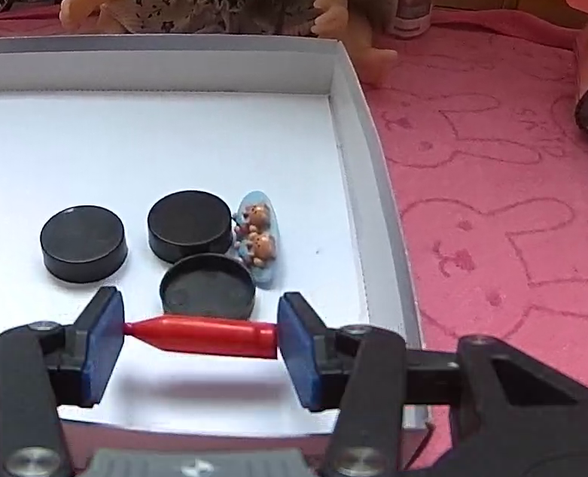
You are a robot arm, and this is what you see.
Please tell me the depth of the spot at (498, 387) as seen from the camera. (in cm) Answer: 7.9
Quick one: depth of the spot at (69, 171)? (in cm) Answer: 24.7
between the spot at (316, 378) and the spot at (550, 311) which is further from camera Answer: spot at (550, 311)
